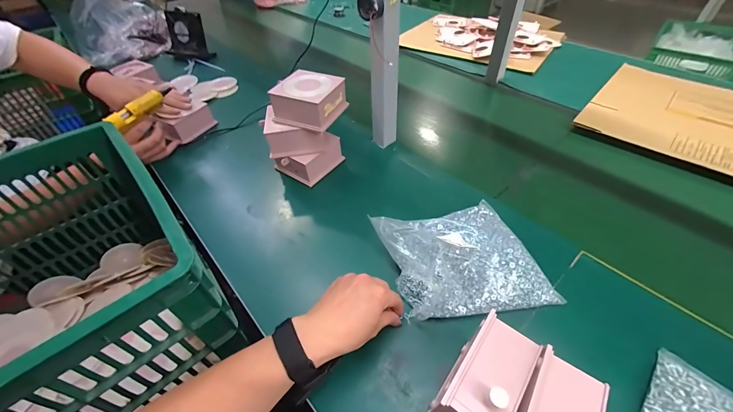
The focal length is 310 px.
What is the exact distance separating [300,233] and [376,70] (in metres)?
0.330

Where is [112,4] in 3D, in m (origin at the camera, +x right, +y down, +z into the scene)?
(-0.899, -0.712, 1.109)

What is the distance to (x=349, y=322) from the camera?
1.116 ft

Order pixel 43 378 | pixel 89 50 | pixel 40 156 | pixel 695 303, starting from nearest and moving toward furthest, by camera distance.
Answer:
pixel 43 378 < pixel 695 303 < pixel 40 156 < pixel 89 50

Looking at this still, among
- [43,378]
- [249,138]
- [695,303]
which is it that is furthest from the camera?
[249,138]

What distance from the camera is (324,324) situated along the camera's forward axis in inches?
13.36

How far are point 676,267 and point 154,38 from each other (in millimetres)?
1626

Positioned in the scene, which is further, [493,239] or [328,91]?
[328,91]

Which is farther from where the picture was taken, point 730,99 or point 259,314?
point 730,99

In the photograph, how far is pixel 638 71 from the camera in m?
0.888

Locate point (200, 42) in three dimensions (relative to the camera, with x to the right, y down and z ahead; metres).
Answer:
(-0.564, -0.554, 1.062)

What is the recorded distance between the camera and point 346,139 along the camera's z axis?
0.707 m

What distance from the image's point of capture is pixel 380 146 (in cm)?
69.5

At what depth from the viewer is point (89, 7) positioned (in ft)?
3.405

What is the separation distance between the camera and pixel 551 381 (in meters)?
0.285

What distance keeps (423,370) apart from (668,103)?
0.884 meters

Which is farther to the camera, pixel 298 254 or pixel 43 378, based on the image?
pixel 298 254

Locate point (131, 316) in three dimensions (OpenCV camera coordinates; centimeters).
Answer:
(-23.3, 11.0, 31.1)

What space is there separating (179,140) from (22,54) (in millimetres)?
482

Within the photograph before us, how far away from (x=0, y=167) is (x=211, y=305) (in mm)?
429

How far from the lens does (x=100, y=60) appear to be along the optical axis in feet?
3.551

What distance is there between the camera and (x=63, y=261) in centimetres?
64.8

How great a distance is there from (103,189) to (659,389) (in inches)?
37.12
